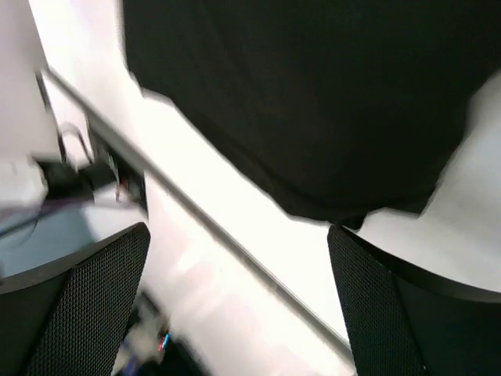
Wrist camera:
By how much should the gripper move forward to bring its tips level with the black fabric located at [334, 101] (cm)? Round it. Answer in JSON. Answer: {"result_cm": 9}
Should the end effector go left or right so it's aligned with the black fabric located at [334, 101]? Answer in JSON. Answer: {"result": "right"}
